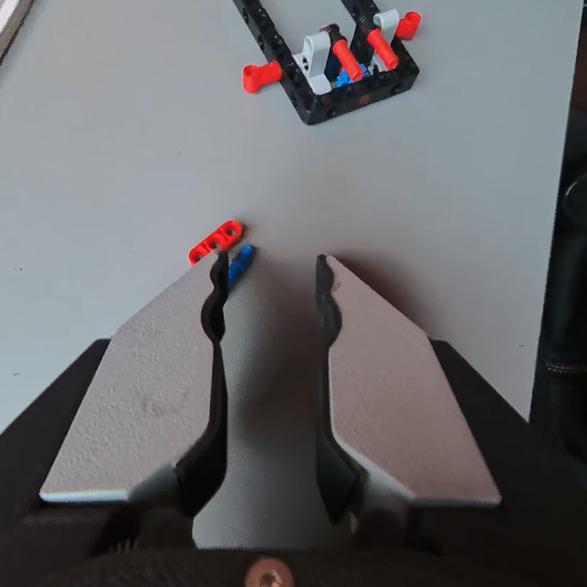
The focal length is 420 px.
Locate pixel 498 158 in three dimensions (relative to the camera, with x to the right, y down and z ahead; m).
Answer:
(0.090, -0.060, 0.190)

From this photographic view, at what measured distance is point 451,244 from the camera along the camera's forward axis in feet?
0.577

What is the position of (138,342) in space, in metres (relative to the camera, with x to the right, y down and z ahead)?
(-0.035, 0.011, 0.092)

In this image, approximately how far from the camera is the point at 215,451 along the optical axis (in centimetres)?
7.3

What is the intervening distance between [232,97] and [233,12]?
0.045m

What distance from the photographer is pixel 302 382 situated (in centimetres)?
15.3

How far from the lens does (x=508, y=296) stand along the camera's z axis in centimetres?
17.3

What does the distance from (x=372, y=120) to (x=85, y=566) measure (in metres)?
0.185

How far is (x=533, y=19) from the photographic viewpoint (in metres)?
0.213

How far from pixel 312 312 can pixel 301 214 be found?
4.1 centimetres

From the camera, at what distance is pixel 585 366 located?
19.4 cm

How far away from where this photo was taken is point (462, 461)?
0.070m

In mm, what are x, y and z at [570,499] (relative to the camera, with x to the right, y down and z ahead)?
(42, 31, 65)

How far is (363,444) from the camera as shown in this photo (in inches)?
2.80

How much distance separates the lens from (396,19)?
0.170 metres
